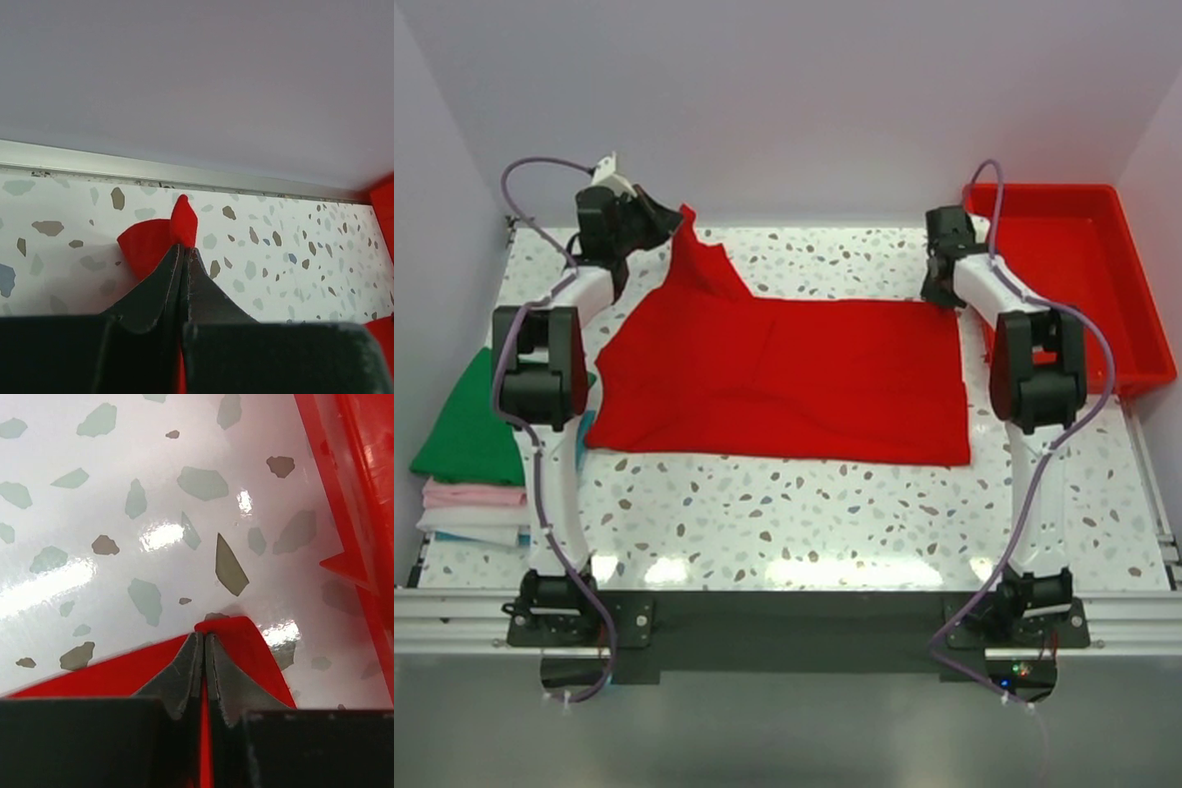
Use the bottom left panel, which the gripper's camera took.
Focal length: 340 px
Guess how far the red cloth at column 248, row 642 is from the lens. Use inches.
I'd say 5.9 in.
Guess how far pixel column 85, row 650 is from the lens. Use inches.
I'd say 6.1 in.
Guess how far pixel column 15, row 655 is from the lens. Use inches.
I'd say 6.1 in.
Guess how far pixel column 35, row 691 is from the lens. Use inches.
I'd say 6.2 in.
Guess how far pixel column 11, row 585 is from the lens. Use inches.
I'd say 5.9 in.
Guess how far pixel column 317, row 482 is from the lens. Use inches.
I'd say 5.4 in.
